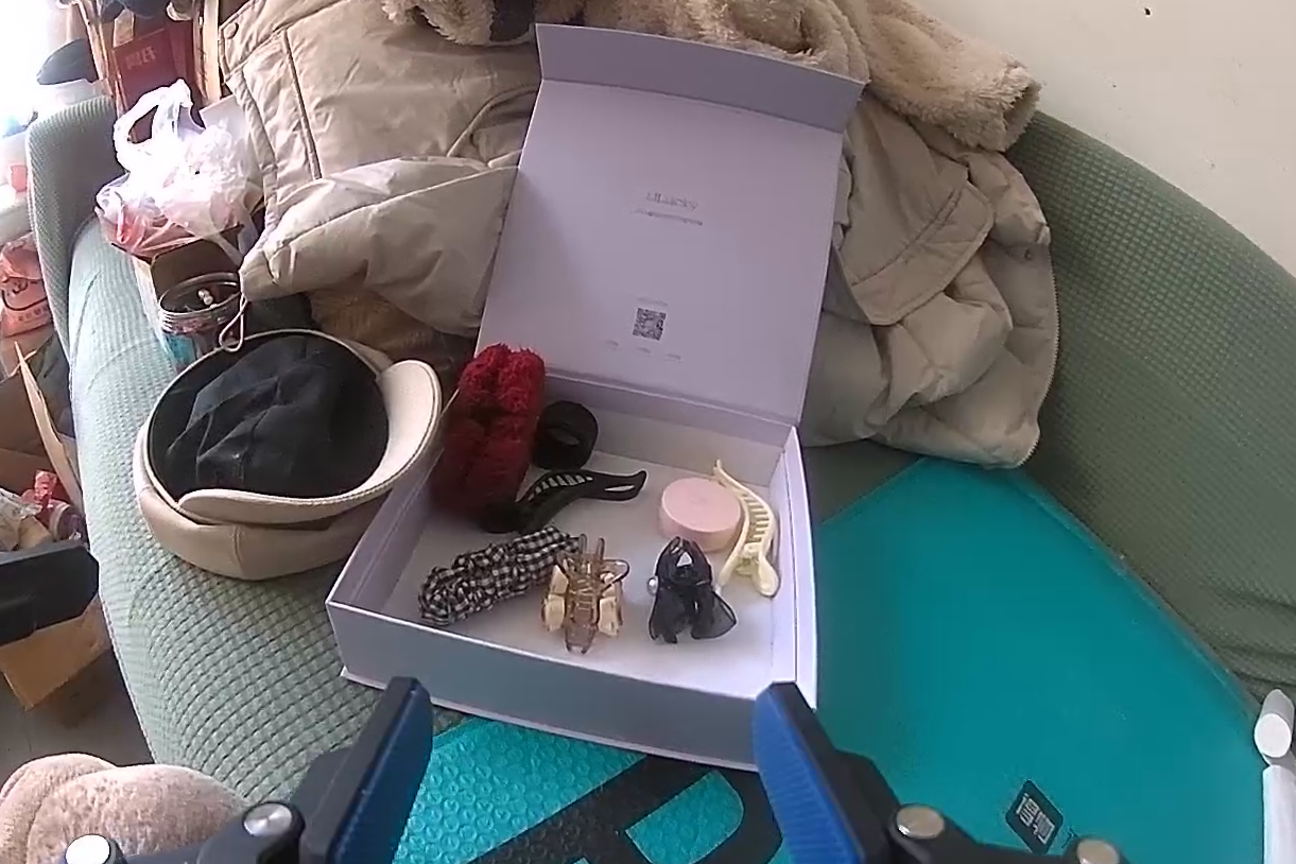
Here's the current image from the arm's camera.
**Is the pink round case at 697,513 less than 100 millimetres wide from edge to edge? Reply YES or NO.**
YES.

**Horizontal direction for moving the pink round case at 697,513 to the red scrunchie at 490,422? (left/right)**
Left.

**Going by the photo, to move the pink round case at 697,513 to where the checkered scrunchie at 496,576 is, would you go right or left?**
Left.

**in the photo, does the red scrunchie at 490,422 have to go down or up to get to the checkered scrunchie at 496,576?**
Down.

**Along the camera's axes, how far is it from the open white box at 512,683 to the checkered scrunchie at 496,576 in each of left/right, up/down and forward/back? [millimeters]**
Left 15 millimetres, up 42 millimetres, forward 54 millimetres.

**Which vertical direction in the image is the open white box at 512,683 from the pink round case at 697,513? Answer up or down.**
Down.

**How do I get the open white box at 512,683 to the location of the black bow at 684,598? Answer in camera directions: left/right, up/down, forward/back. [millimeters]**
Right 86 millimetres, up 29 millimetres, forward 68 millimetres.

